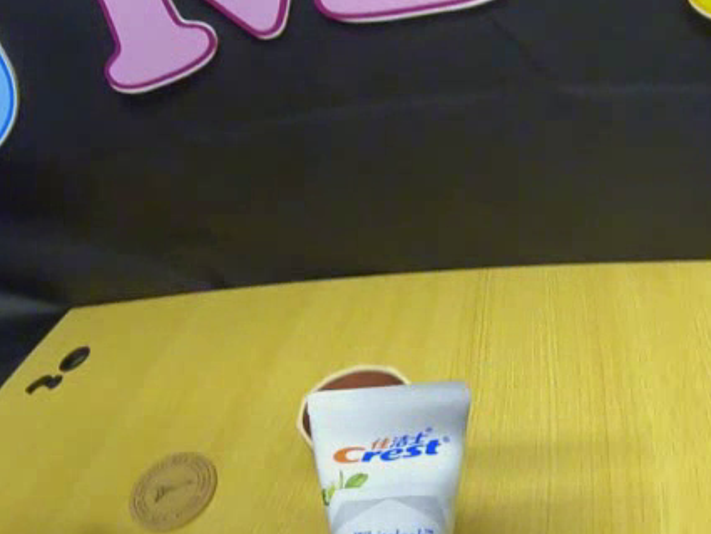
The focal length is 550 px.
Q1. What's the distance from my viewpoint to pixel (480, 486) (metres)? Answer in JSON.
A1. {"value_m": 0.334}

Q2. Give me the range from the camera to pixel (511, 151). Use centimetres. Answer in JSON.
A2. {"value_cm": 46.0}

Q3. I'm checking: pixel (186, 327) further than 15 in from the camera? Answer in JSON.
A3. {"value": true}

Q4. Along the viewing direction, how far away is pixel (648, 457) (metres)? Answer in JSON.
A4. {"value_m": 0.307}

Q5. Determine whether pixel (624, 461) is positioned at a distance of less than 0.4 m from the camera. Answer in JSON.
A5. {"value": true}

